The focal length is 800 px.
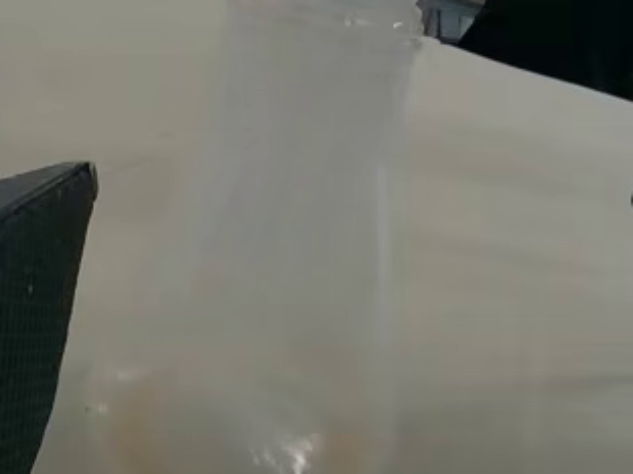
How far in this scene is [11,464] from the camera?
7.5cm

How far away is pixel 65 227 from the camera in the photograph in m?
0.09

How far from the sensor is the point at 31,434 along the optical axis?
79mm

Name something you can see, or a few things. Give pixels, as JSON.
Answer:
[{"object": "bottle", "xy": [270, 266]}]

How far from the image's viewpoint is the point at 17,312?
7.6cm

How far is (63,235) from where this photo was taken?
90mm

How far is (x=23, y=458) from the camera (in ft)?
0.25
